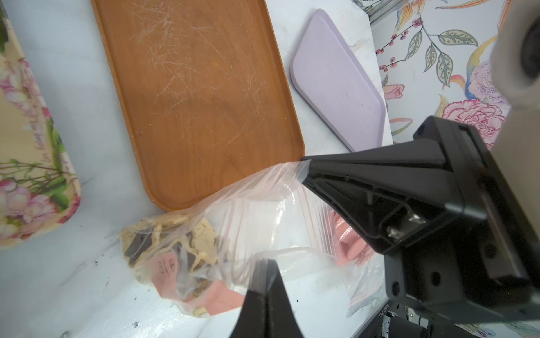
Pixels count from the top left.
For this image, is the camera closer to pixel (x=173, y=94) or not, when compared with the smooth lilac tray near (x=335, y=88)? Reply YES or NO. YES
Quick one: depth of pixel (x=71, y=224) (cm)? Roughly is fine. 15 centimetres
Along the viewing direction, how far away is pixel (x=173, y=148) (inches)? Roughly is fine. 8 inches
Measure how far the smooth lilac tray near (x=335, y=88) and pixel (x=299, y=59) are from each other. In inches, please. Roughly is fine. 4 inches
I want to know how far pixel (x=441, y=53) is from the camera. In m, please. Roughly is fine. 0.52 metres
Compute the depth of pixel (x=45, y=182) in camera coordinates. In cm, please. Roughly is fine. 14 centimetres
